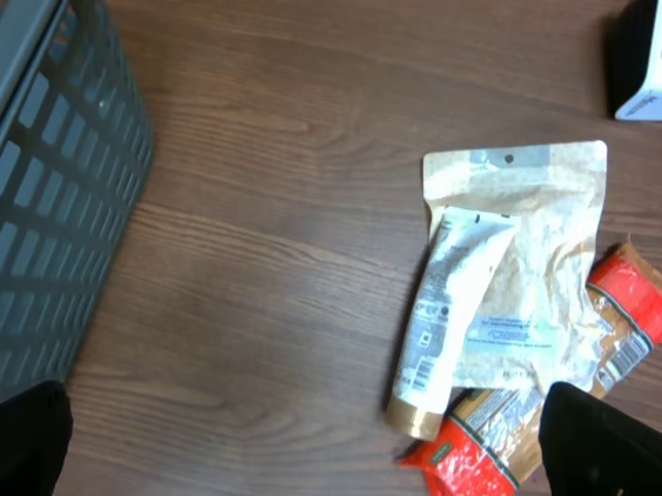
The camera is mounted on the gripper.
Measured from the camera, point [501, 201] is 433 mm away.
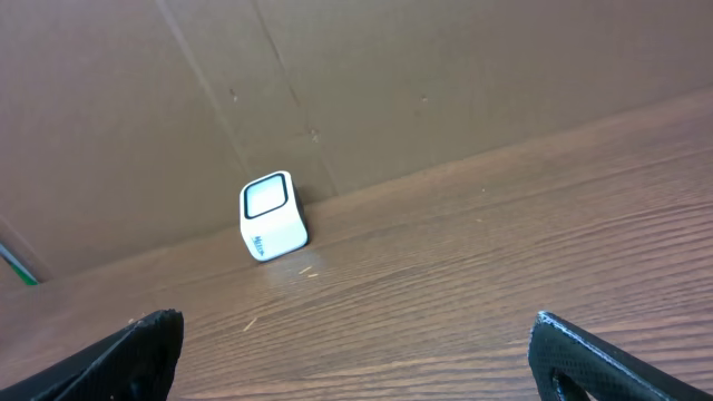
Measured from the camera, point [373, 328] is 350 mm away.
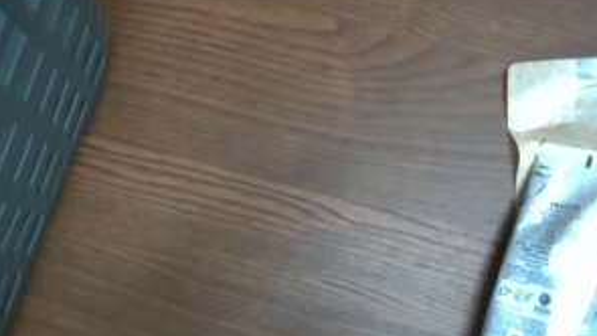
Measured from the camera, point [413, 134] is 451 mm away.
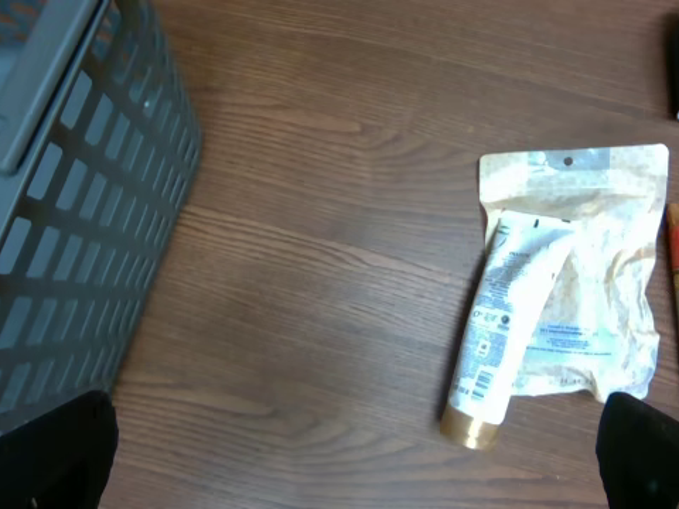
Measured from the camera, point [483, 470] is 414 mm away.
